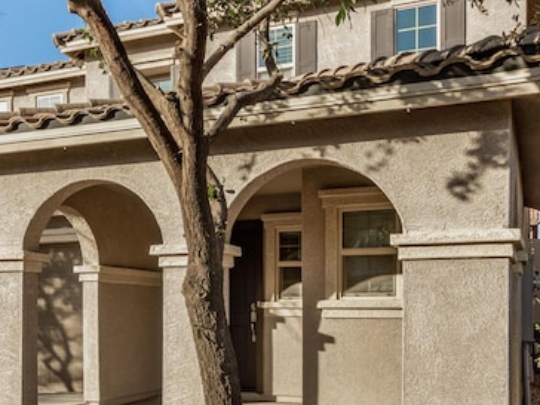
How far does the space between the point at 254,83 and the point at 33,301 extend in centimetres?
357

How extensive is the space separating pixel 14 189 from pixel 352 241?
4255 millimetres

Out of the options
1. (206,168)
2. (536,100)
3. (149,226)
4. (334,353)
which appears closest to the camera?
(206,168)

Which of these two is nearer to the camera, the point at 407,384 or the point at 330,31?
the point at 407,384

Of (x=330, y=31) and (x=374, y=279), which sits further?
(x=330, y=31)

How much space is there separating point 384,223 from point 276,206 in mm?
2117

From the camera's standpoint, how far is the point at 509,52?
6.10m

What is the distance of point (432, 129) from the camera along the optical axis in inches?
264

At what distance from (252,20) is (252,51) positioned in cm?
793

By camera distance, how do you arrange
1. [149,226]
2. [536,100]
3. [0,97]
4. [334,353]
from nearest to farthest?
1. [536,100]
2. [334,353]
3. [149,226]
4. [0,97]

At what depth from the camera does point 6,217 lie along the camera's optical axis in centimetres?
811

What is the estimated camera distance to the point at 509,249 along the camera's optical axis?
6.40 meters

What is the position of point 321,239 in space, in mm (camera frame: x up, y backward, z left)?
(-475, -9544, -645)

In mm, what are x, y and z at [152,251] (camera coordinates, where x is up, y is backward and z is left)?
(-511, -7583, 1229)

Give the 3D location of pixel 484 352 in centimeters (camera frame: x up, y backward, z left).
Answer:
(-127, -647, -180)

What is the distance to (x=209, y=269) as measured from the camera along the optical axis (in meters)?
4.72

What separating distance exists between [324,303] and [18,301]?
3.75 meters

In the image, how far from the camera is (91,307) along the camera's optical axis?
10.2 m

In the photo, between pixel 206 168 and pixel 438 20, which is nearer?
pixel 206 168

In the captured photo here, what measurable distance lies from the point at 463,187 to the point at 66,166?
4122 mm

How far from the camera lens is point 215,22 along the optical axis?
7807 millimetres

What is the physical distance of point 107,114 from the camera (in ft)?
24.0

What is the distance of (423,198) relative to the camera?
22.0 ft
